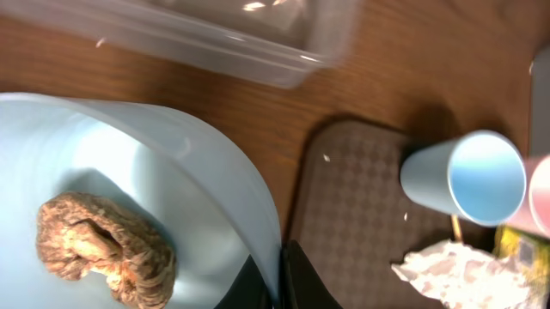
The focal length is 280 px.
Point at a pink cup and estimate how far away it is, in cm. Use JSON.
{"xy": [529, 220], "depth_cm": 24.2}
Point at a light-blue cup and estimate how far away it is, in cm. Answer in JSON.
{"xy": [462, 176], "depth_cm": 27.1}
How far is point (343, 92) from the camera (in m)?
0.311
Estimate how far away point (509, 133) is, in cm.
34.4
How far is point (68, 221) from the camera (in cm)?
11.9
